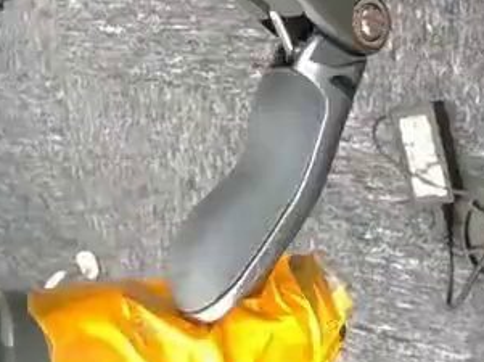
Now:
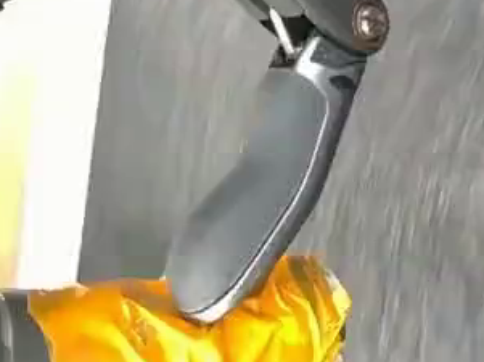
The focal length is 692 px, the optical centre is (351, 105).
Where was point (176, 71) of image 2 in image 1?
[24, 59]
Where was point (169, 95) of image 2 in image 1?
[22, 85]
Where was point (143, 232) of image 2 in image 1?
[25, 231]
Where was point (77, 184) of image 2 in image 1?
out of view
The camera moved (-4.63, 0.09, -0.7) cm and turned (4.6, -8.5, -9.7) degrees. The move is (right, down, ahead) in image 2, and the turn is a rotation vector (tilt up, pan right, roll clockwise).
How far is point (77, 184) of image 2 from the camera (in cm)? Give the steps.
Same point in image 1: out of view, so can't triangulate
Depth by eye ≈ 146.0 cm
